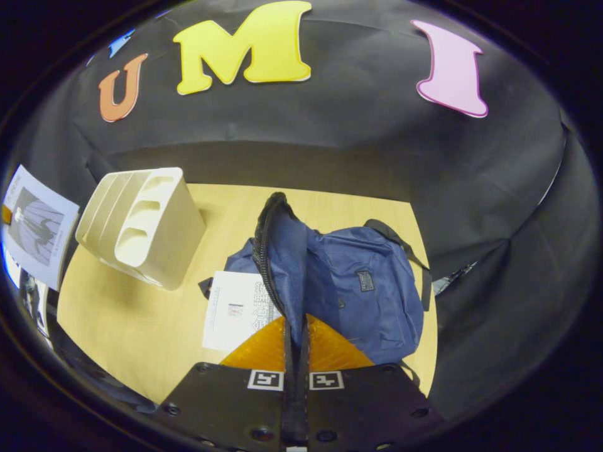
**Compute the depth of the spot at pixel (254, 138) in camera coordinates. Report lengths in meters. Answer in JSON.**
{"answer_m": 0.462}

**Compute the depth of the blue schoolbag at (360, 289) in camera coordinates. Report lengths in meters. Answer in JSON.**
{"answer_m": 0.368}

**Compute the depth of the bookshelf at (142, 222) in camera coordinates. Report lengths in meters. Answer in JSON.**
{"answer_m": 0.327}

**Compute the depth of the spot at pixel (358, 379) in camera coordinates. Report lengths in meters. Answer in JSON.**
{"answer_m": 0.056}

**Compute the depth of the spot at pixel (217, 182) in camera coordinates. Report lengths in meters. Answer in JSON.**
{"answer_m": 0.633}

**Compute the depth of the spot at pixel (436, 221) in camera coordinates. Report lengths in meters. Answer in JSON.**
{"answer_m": 0.560}

